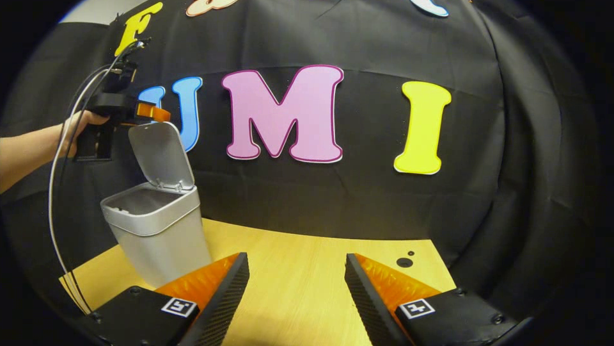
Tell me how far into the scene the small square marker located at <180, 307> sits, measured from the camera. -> 5.6 cm.
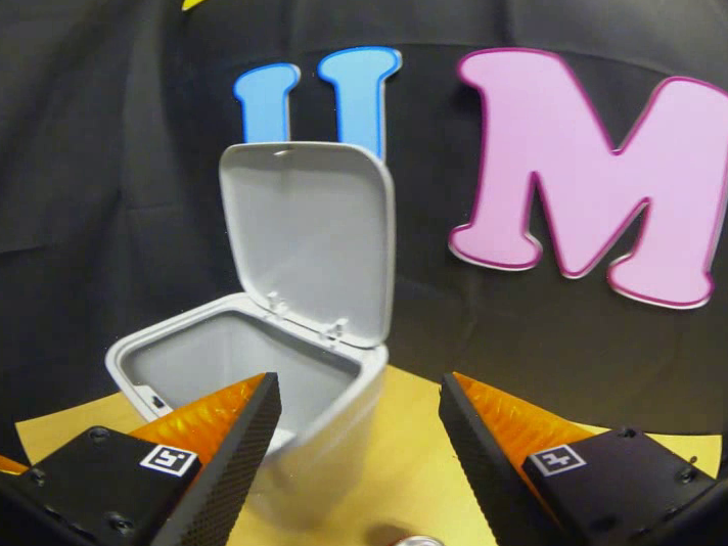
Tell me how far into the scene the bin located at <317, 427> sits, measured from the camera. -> 20.5 cm.
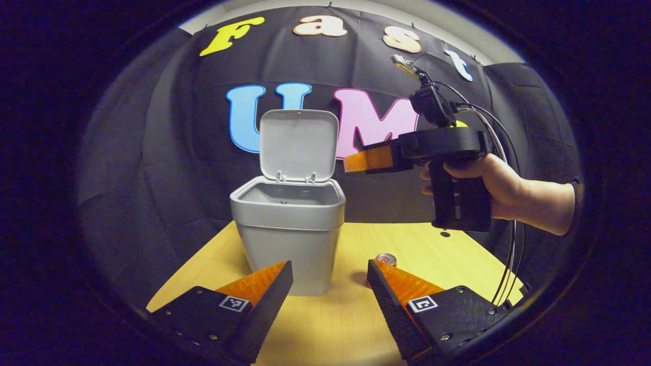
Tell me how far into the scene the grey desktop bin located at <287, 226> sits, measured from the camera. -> 25.5 cm.
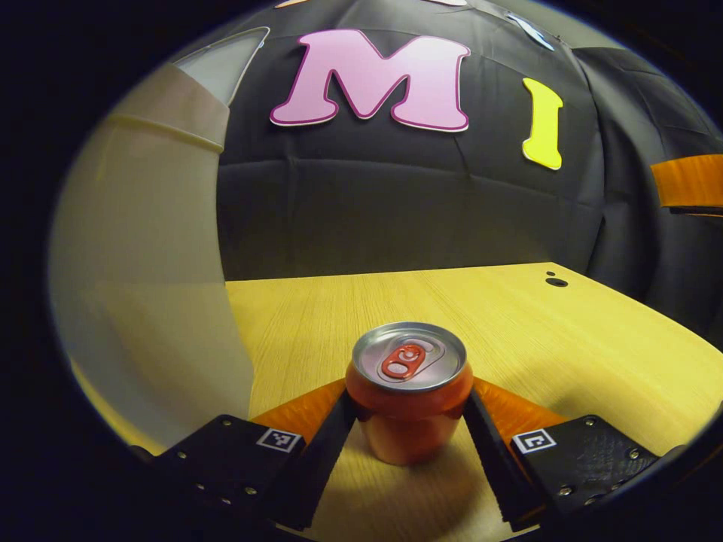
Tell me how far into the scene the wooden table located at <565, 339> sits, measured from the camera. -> 23.0 cm.
